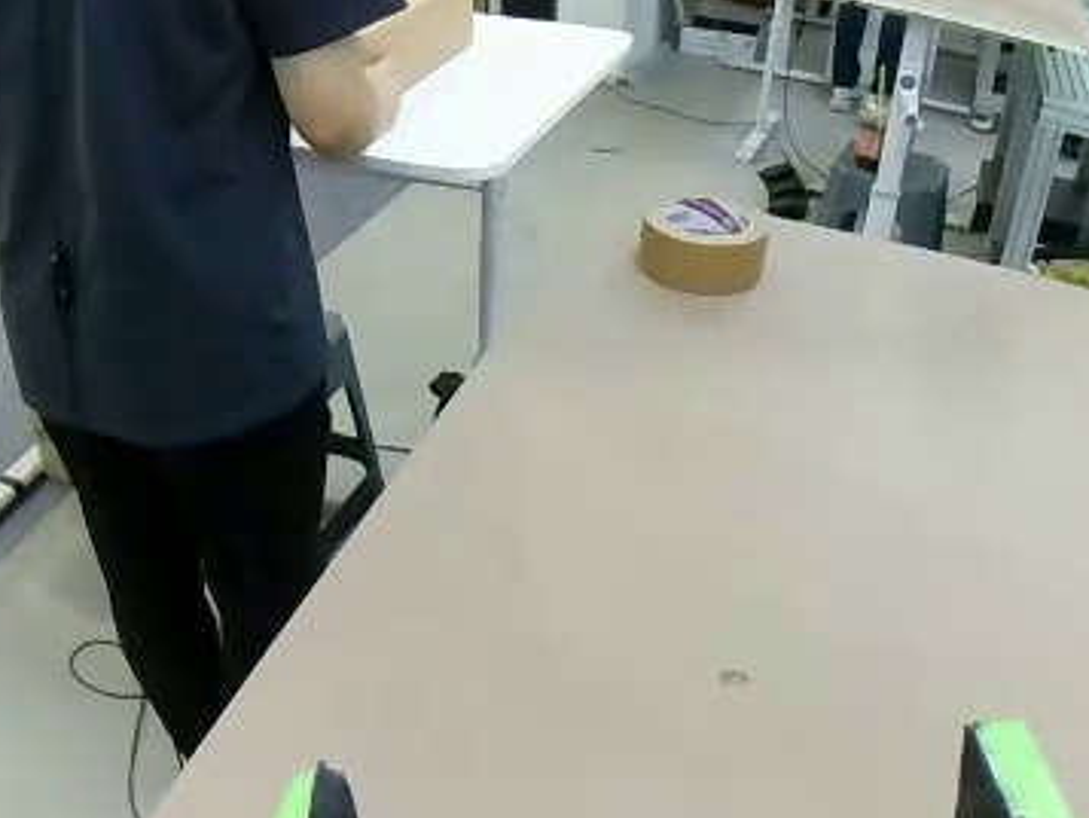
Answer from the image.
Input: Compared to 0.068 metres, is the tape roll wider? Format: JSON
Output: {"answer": true}
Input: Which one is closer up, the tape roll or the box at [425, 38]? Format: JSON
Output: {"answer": "tape roll"}
